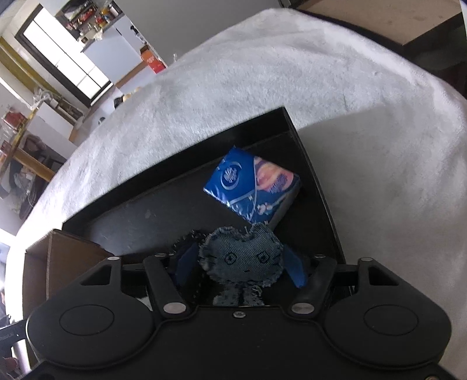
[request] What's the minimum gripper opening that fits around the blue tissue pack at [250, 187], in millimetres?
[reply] 46 mm
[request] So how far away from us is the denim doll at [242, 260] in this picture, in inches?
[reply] 5.6 in
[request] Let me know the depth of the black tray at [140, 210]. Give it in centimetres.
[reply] 23.7 cm
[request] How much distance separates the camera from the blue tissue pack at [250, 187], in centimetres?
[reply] 16.2 cm
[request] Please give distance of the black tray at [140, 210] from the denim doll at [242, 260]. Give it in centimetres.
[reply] 15.2 cm
